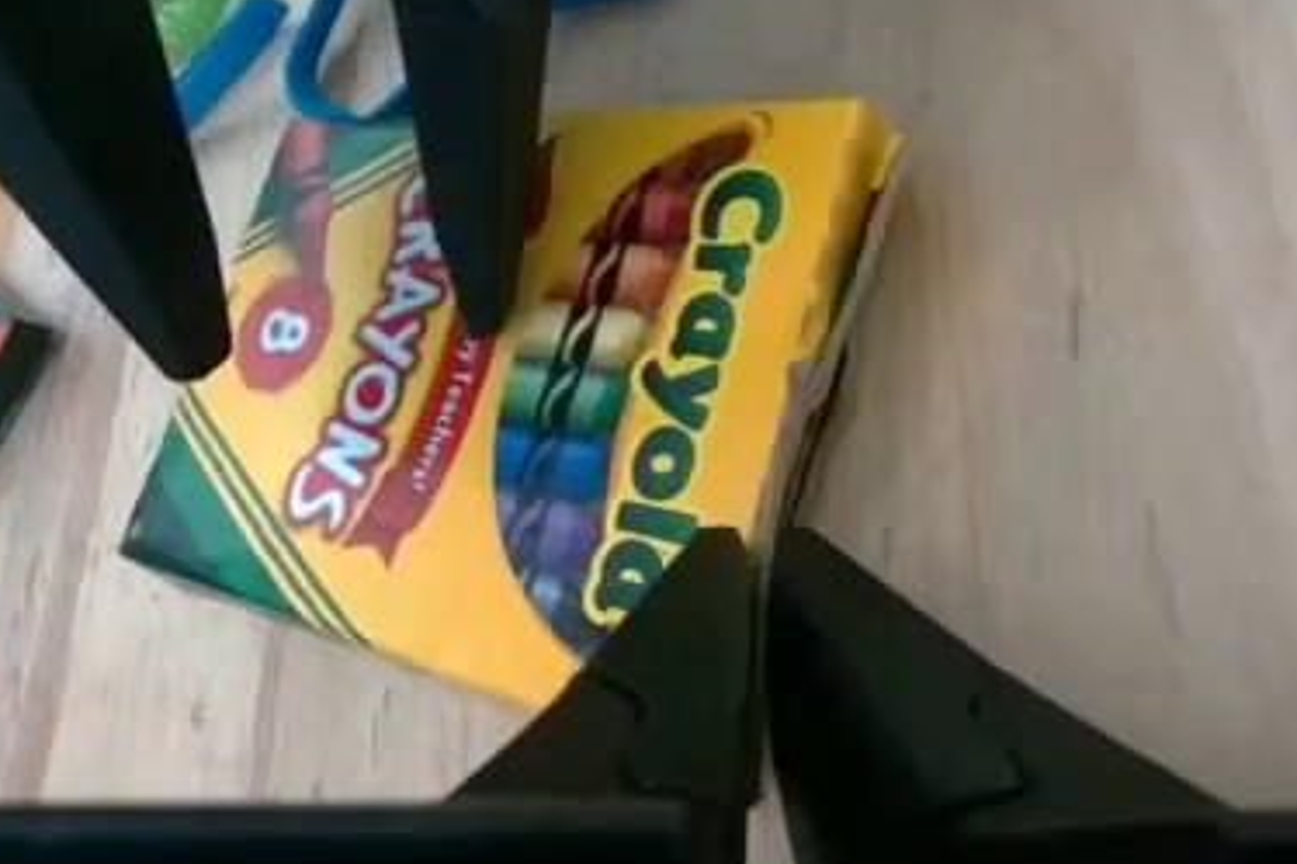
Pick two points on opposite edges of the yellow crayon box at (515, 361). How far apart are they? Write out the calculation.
Physical span ≈ 6.8 cm
Edge pixels: (402, 659), (610, 114)
Span in pixels = √((610 − 402)² + (659 − 114)²) = 583 px
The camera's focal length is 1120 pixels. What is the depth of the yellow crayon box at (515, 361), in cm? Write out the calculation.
Depth = focal length × physical span / span in pixels = 1120 × 6.8 / 583 = 13.1 cm
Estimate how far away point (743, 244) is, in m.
0.119
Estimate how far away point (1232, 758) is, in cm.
9.3
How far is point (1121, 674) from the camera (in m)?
0.099
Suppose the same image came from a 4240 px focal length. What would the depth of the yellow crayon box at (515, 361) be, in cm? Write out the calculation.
Depth = focal length × physical span / span in pixels = 4240 × 6.8 / 583 = 49.5 cm
